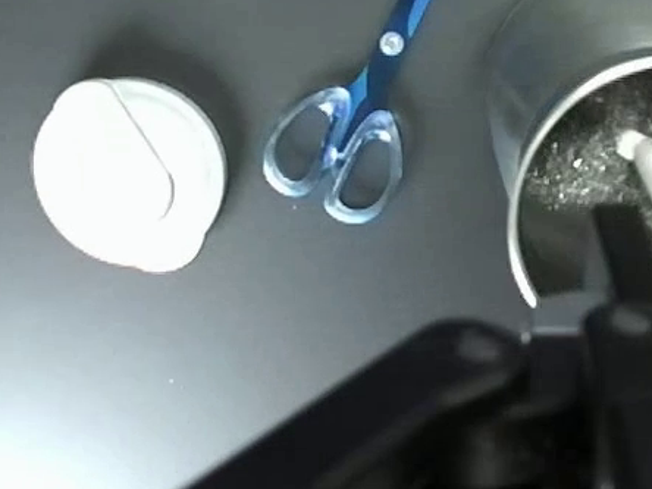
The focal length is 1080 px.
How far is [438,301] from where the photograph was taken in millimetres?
528

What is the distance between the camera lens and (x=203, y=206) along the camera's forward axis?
51.6 cm

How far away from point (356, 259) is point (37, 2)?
0.617ft

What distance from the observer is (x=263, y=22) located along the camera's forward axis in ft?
1.63

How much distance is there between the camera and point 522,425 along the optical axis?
0.12 metres

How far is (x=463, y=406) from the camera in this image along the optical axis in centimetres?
11.2

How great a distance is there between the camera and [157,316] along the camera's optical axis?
552 millimetres

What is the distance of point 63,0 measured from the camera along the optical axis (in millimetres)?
508

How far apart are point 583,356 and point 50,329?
1.529 ft

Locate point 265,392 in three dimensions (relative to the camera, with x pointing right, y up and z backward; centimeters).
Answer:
(-2.8, -7.3, -55.6)

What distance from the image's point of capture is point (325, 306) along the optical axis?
537mm

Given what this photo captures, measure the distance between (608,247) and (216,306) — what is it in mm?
405

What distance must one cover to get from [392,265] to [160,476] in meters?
0.17

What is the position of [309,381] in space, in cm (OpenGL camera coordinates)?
(-0.7, -6.8, -55.1)

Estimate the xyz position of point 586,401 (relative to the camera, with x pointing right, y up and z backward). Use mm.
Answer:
(29, -18, -119)

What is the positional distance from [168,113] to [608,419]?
422 millimetres

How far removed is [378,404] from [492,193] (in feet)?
1.32

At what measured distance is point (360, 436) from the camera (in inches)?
4.19
